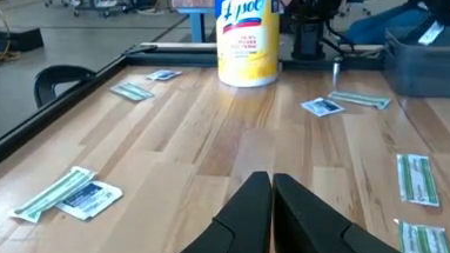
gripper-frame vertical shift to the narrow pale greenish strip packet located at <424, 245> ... down 14.2 cm
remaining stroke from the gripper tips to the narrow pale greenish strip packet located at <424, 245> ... 16.5 cm
